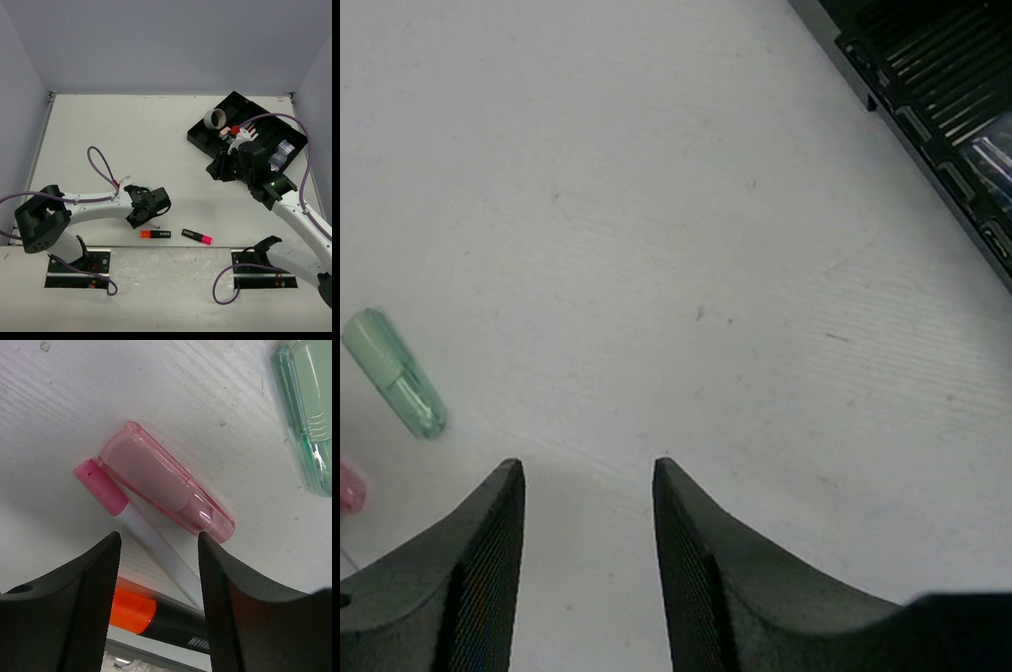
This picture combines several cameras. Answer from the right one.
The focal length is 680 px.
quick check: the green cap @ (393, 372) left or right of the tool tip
left
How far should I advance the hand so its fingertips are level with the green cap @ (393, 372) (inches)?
6.2 in
